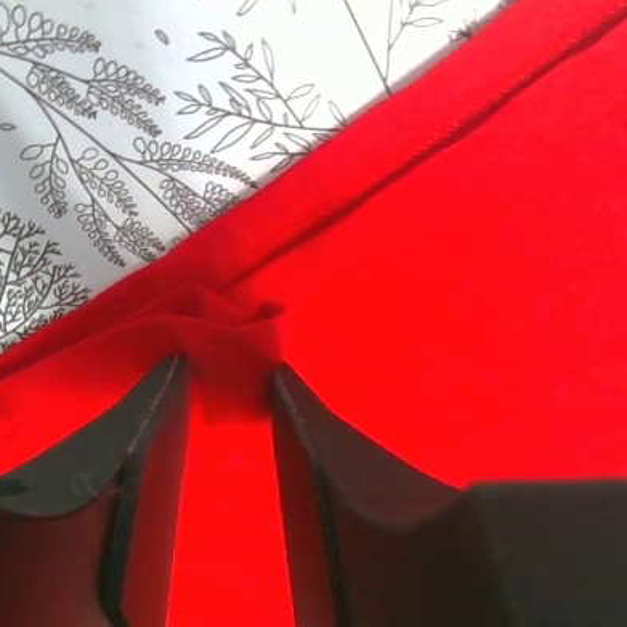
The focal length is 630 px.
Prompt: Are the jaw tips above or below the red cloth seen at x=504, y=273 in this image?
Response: below

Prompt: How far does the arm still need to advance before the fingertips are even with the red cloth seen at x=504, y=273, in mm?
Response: about 30mm

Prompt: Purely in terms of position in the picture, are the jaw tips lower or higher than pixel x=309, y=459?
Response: higher

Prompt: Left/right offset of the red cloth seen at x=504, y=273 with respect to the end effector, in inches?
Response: 2.9in right

